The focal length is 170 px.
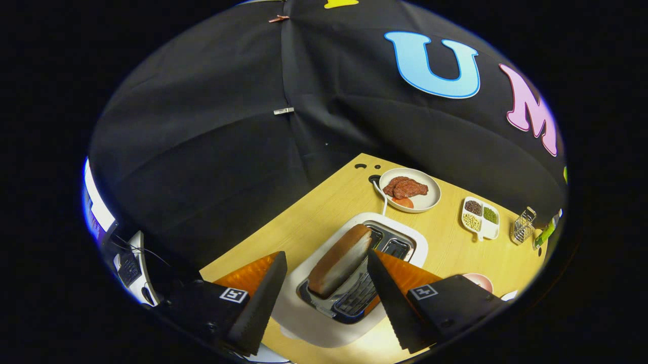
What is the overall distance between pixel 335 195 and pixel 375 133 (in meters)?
0.37

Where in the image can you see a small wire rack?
[523,226]

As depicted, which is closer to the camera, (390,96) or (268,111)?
(390,96)

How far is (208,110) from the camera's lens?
1.434ft

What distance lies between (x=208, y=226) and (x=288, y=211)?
0.48 meters

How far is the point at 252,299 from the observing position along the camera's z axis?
64 millimetres

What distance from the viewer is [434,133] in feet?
1.57

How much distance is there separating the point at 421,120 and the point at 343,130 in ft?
1.19

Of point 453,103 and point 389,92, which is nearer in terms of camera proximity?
point 453,103

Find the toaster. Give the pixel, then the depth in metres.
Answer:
[354,283], 0.144 metres

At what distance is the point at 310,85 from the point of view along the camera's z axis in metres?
0.63

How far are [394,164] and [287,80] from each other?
0.67 metres

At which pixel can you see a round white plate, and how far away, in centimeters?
(431, 199), 44.6 centimeters

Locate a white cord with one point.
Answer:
(385, 206)

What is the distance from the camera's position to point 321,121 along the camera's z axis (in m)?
0.74

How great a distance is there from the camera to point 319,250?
19.3 centimetres

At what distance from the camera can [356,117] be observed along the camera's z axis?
2.133 feet

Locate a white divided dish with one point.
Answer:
(481,218)

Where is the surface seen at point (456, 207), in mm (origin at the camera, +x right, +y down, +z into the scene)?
(404, 66, 409)

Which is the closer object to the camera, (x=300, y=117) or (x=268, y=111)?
(x=268, y=111)

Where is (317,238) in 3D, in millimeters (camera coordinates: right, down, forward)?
(-26, 138, 384)

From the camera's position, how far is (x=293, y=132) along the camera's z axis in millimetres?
797

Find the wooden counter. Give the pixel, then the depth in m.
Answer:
(314, 217), 0.443 m
